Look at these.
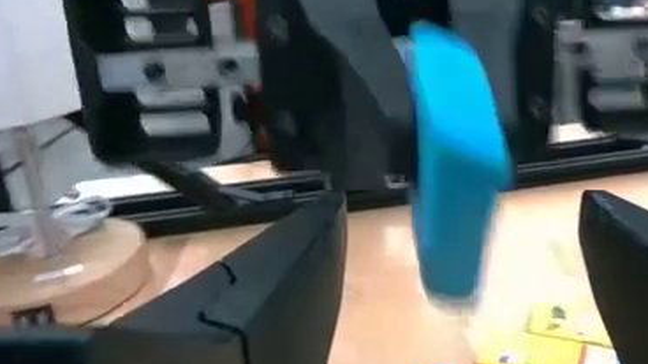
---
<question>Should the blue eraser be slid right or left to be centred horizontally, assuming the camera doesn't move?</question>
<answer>left</answer>
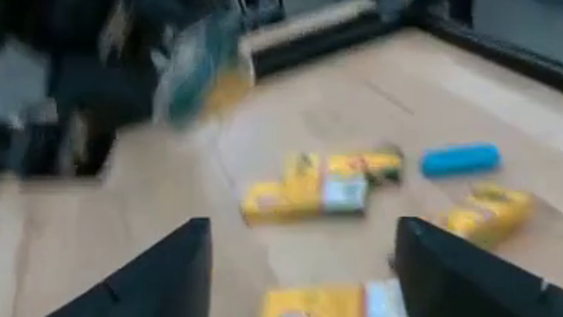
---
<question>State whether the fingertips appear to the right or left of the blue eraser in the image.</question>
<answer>left</answer>
